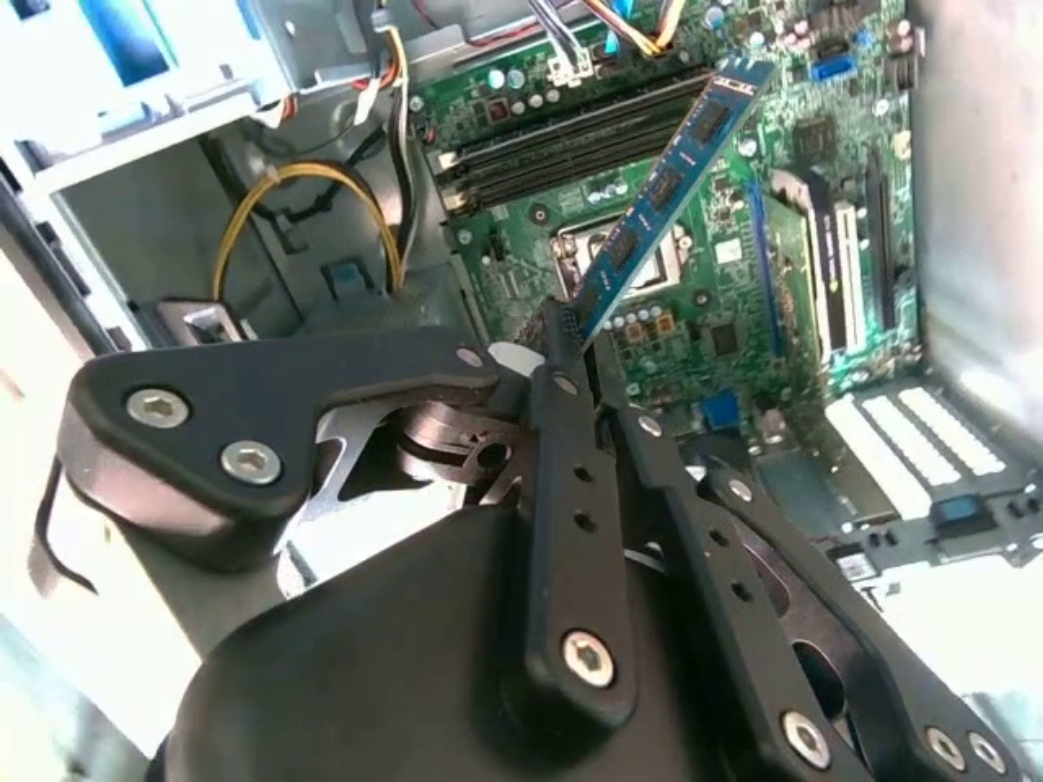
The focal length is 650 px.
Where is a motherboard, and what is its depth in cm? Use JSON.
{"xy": [770, 308], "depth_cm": 37.6}
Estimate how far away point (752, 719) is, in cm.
6.7
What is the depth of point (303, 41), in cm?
21.1
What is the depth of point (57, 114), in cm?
18.8
